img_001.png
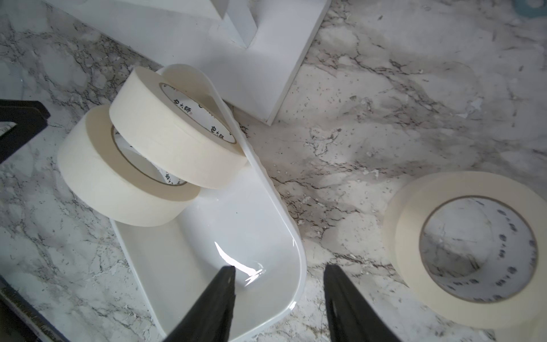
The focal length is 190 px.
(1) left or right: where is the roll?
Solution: left
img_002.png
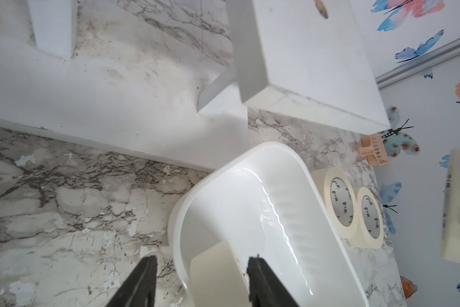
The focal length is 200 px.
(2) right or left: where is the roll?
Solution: right
